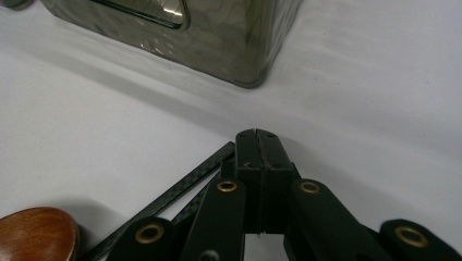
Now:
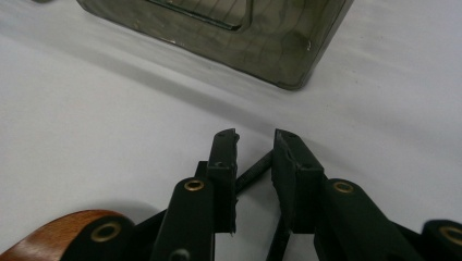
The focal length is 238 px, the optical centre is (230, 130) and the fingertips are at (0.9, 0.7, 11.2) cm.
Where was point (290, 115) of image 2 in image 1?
[246, 113]
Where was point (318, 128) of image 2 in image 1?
[274, 126]
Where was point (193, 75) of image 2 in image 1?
[153, 76]
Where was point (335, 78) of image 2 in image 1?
[293, 76]
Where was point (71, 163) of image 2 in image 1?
[29, 162]
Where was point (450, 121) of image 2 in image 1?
[412, 117]
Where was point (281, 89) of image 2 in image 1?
[238, 87]
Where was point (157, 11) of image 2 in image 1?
[111, 13]
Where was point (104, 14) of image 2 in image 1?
[70, 19]
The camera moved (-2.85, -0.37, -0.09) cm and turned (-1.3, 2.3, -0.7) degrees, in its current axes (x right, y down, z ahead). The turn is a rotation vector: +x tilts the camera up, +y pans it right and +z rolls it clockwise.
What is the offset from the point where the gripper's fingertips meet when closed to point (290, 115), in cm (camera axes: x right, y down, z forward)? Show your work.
Match in image 1: (246, 113)
Lens distortion: small
Corrected for the turn = (246, 113) rotated by (1.3, -2.3, 0.7) degrees = (237, 108)
Disparity in x = 237 − 290 = -53 px
Pixels from centre = 237 − 230 = 7 px
Depth = (focal length × move right − pixels from centre × move ahead) / disparity = (238 × (-2.85) − 7 × (-0.09)) / (-53) = (-678.3 − (-0.63)) / (-53) = -677.67 / (-53) = 12.8 cm
Right of the camera = (x − centre x) × depth / focal length = (290 − 230) × 12.8 / 238 = 3.2 cm
Down from the camera = (y − centre y) × depth / focal length = (115 − 130) × 12.8 / 238 = -0.8 cm
From the fingertips = (right, down, depth) − fingertips = (3.2, -0.8, 12.8) − (0.9, 0.7, 11.2) = (2.3, -1.5, 1.6) cm
Between the fingers? no
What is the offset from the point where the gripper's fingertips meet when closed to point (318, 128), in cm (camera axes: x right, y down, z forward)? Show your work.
Match in image 1: (274, 126)
Lens distortion: small
Corrected for the turn = (274, 126) rotated by (1.3, -2.3, 0.7) degrees = (264, 121)
Disparity in x = 264 − 318 = -54 px
Pixels from centre = 264 − 230 = 34 px
Depth = (focal length × move right − pixels from centre × move ahead) / disparity = (238 × (-2.85) − 34 × (-0.09)) / (-54) = (-678.3 − (-3.06)) / (-54) = -675.24 / (-54) = 12.5 cm
Right of the camera = (x − centre x) × depth / focal length = (318 − 230) × 12.5 / 238 = 4.6 cm
Down from the camera = (y − centre y) × depth / focal length = (128 − 130) × 12.5 / 238 = -0.1 cm
From the fingertips = (right, down, depth) − fingertips = (4.6, -0.1, 12.5) − (0.9, 0.7, 11.2) = (3.7, -0.8, 1.3) cm
Between the fingers? maybe
